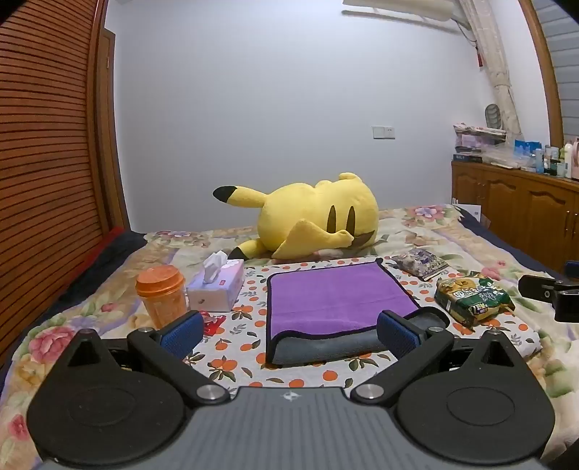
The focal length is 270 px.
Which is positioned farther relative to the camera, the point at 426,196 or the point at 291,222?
the point at 426,196

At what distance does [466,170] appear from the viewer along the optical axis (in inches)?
64.54

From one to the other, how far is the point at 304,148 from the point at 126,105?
4.727 ft

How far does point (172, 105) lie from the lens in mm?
1607

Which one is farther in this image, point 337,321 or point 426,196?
point 426,196

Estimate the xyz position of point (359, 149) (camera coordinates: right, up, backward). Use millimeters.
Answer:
(478, 722, -1792)

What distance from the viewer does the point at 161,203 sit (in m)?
1.849

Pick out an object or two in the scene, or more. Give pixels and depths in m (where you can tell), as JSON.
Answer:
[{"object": "orange cup", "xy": [161, 294], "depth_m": 0.367}, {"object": "purple packet", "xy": [422, 265], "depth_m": 0.613}, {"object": "purple towel", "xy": [337, 296], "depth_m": 0.561}, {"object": "yellow plush", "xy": [311, 217]}, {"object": "red wrapper", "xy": [214, 321], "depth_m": 0.486}, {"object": "orange-print cloth", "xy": [246, 347], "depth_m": 0.425}]

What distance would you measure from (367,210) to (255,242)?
376 millimetres

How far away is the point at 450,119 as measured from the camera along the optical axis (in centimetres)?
169.9

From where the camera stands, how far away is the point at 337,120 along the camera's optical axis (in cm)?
171.8

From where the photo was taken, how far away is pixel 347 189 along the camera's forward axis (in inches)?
32.52

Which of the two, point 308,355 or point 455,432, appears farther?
point 308,355

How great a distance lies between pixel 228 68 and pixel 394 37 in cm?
129.7

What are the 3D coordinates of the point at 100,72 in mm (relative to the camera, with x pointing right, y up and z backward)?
(-767, 711, -687)

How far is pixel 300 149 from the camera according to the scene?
1779 millimetres

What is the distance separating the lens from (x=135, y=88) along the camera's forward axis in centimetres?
152.4

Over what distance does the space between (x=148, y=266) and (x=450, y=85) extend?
237.5 centimetres
